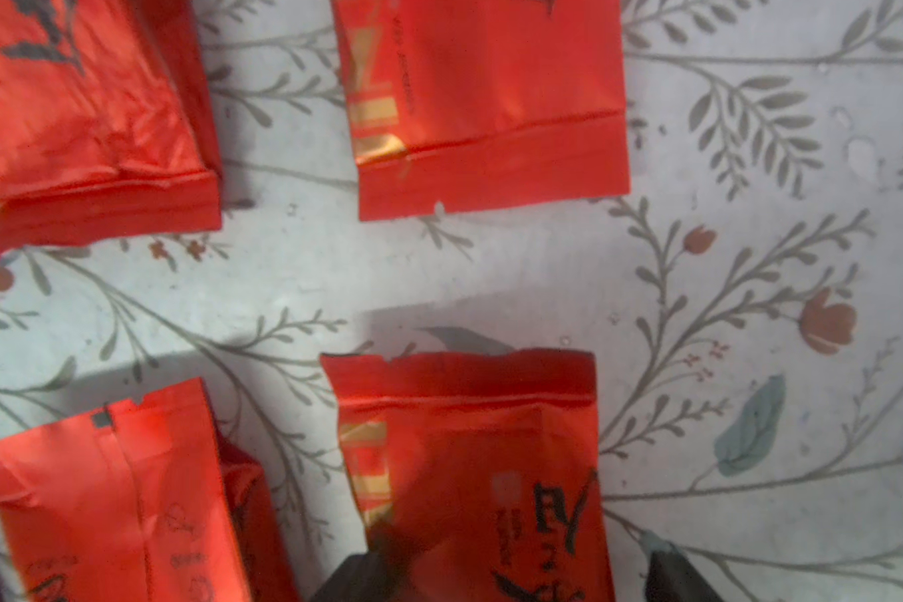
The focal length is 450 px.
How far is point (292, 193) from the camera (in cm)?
9.7
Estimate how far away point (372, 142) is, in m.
0.089
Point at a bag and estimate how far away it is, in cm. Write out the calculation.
Position in the image: (491, 578)
Opposite edges: (384, 555), (603, 530)
Span in the image = sqrt((603 - 384)**2 + (555 - 530)**2) = 220 px
Actual span ~ 4.6 cm
Depth = focal length * actual span / span in the image = 450 * 4.6 / 220 = 9.4 cm
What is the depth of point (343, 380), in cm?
9.4
